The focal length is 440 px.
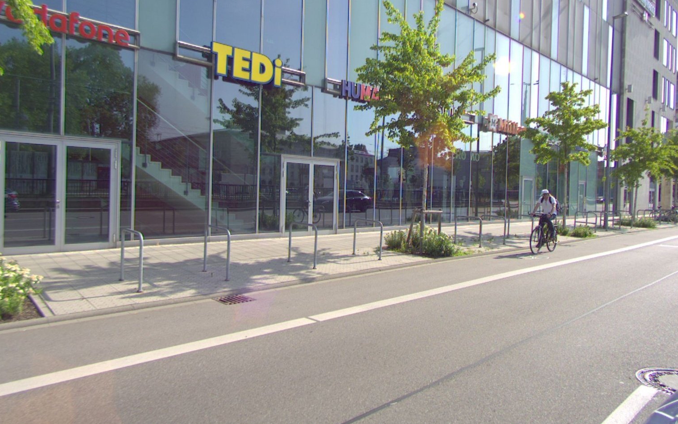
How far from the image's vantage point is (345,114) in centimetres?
1468

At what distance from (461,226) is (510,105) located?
7785mm

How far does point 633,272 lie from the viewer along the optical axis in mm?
9496

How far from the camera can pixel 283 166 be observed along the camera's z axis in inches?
518

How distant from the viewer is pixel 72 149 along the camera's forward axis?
9.21 m

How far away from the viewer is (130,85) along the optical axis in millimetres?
12412

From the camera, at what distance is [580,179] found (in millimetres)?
29717

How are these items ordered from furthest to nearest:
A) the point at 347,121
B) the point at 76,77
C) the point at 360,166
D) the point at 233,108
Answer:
the point at 360,166 → the point at 233,108 → the point at 347,121 → the point at 76,77

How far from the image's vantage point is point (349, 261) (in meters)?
9.80

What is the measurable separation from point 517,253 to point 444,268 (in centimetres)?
370

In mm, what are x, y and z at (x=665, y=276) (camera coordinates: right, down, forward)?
(6245, 1170, 8962)

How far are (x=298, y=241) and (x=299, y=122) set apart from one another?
7.07 m

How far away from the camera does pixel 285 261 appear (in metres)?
9.32

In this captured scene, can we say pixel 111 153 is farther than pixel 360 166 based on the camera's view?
No

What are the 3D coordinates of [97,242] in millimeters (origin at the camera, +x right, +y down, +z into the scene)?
(-5424, 662, 9681)

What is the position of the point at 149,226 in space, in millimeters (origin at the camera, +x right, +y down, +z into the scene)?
(-5771, 443, 13177)

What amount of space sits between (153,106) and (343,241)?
6965 mm

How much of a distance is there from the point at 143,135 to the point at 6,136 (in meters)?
4.71

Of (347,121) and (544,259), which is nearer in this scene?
(544,259)

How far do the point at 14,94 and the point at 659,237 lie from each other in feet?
70.1

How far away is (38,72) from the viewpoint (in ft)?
28.3

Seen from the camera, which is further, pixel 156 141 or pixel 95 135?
pixel 156 141

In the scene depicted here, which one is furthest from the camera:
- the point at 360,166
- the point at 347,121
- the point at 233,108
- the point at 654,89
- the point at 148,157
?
the point at 360,166
